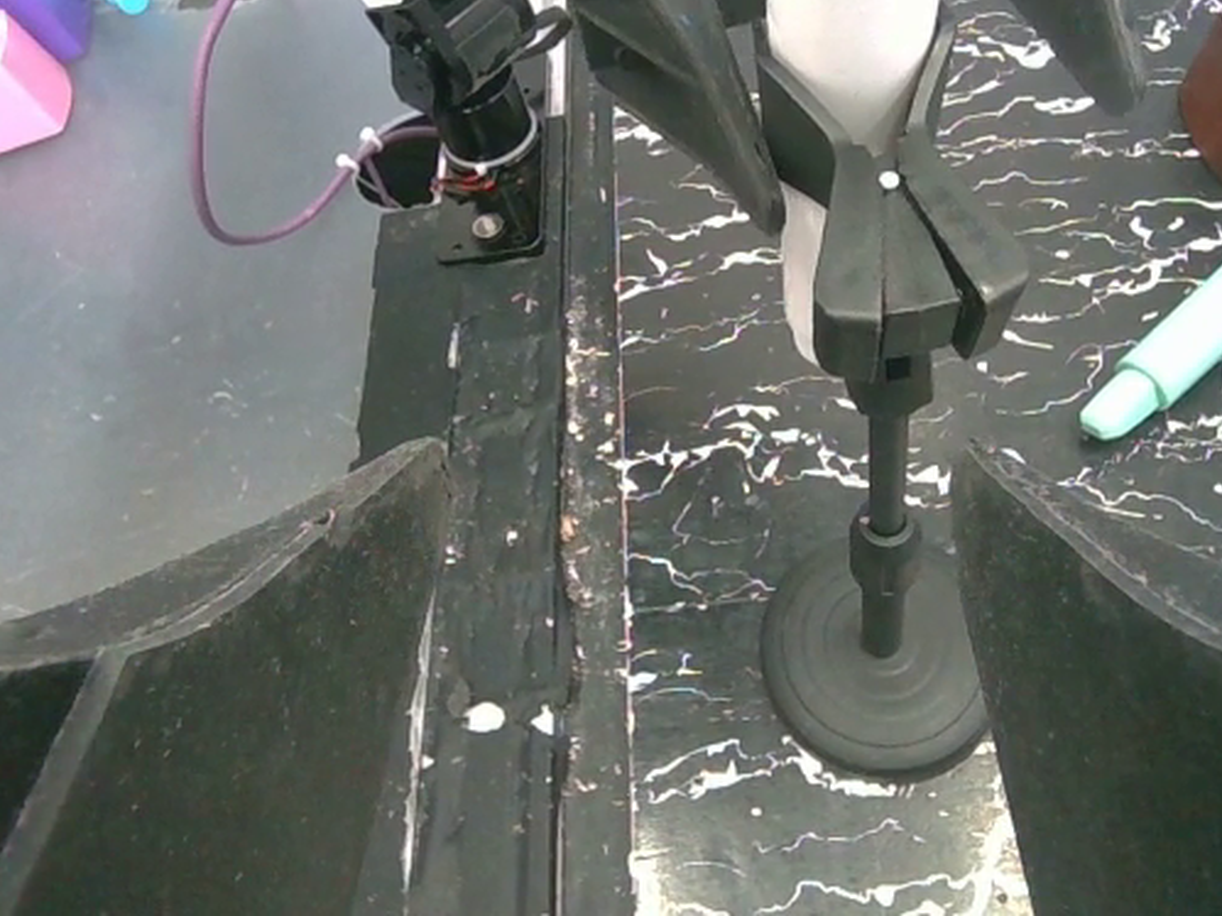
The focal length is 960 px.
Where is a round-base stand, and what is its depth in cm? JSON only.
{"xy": [902, 718], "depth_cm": 41.6}
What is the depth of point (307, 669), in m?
0.098
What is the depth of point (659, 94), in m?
0.240
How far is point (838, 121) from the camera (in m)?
0.191
